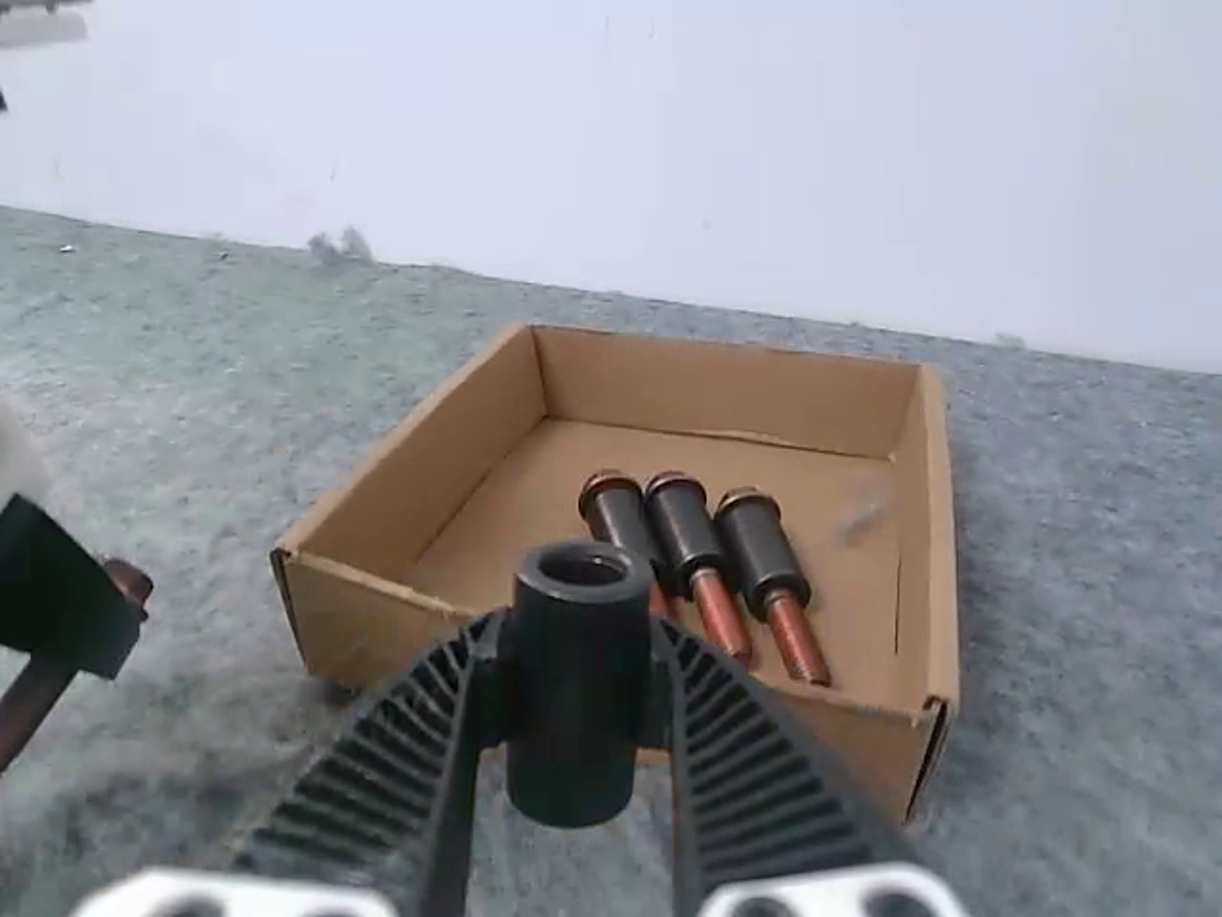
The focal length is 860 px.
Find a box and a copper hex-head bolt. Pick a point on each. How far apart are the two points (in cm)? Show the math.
Box: pixel (405, 553), depth ≈ 26.1 cm
Copper hex-head bolt: pixel (774, 583), depth ≈ 23.7 cm
Difference in the image plane ≈ 10.8 cm
Depth difference = 26.1 - 23.7 = 2.4 cm
Straight-line distance = sqrt(difference in the image plane^2 + depth difference^2) = sqrt(10.8^2 + 2.4^2) = 11.1 cm
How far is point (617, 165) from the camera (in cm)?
44.3
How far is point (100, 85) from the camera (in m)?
0.537
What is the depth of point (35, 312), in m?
0.460
